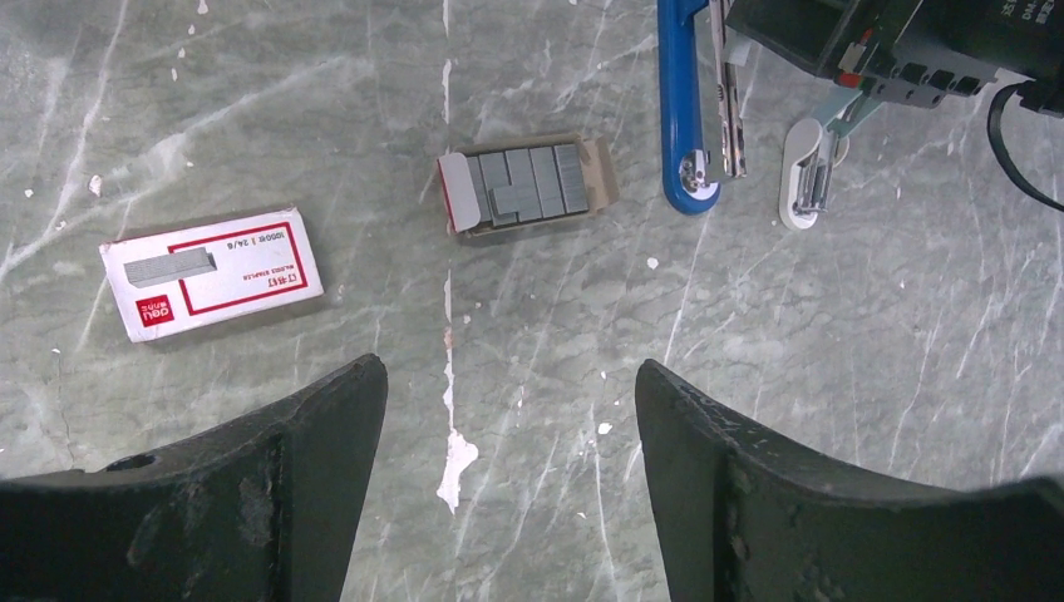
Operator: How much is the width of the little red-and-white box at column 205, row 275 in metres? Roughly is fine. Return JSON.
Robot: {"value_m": 0.04}
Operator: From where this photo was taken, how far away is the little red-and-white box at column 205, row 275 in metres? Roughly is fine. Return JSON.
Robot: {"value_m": 0.20}
